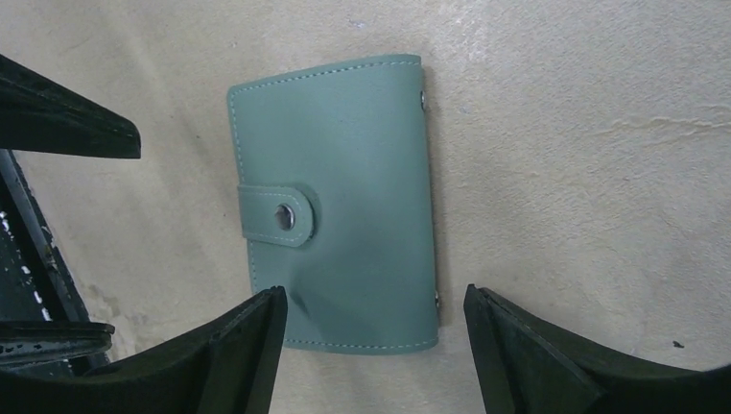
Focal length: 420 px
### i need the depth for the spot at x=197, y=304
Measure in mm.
Around 221mm.

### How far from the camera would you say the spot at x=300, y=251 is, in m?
The depth is 0.16m.

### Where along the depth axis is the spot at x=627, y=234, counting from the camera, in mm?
The camera is 131mm from the spot at x=627, y=234.

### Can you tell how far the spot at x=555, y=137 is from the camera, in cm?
Around 14cm.

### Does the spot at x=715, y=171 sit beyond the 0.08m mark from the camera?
Yes

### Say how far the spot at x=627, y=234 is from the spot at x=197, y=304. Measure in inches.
8in or so.

